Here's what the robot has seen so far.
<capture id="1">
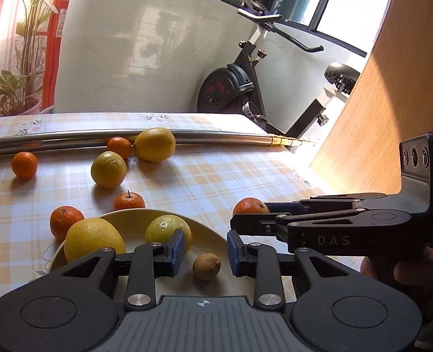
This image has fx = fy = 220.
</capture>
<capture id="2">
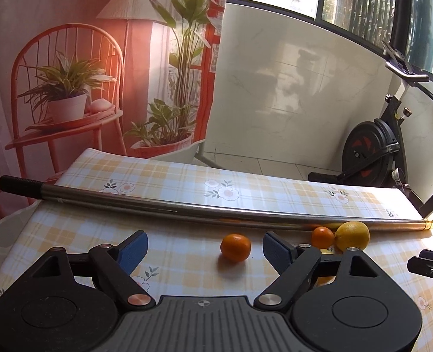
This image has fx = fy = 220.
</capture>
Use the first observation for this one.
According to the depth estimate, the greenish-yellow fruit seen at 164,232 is 19.3cm from the camera.
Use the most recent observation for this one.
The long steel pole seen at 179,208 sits 31.4cm from the camera.
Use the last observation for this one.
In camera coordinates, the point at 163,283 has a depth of 23.7cm.
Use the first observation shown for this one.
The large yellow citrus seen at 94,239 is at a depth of 14.6cm.
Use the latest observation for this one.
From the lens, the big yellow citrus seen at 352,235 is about 29.2cm away.
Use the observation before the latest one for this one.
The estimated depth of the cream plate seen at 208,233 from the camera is 23.8cm.
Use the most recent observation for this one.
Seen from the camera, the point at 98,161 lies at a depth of 42.0cm.
